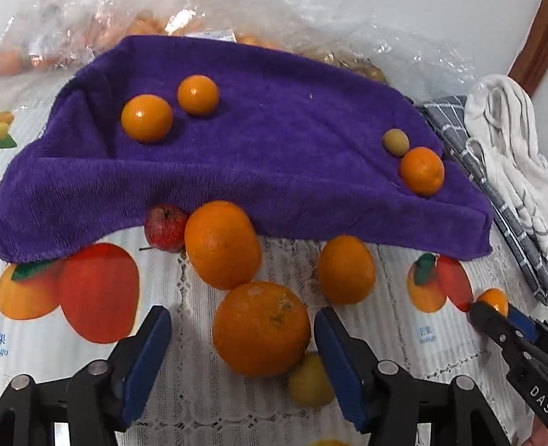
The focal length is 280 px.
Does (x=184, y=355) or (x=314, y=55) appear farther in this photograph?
(x=314, y=55)

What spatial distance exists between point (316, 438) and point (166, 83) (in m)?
0.282

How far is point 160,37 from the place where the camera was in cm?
22.4

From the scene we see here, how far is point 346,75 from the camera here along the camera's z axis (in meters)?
0.292

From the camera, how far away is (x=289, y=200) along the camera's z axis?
5.64 inches

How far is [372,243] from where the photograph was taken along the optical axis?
0.183 metres

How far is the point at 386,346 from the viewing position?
0.464ft

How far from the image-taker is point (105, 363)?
0.065m

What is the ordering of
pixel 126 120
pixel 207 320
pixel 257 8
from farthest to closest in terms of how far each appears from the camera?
pixel 257 8 → pixel 126 120 → pixel 207 320

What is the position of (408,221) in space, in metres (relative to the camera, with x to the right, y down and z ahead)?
(0.091, -0.002, 0.175)

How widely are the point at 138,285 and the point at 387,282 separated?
14.5 centimetres

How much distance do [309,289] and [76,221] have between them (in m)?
0.126

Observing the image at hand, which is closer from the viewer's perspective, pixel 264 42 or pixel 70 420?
pixel 70 420

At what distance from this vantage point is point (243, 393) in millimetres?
107

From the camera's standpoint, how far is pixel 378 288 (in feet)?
0.537

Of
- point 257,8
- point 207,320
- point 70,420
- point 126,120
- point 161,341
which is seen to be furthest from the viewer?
point 257,8

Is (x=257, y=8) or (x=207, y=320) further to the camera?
(x=257, y=8)

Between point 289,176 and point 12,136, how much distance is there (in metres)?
0.220

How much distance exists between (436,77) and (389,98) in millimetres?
127

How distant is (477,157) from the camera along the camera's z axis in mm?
292

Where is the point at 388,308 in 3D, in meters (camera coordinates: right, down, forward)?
(0.071, 0.050, 0.157)

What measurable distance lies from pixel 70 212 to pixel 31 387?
0.280ft

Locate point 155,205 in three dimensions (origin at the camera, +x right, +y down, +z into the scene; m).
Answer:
(-0.057, -0.009, 0.128)
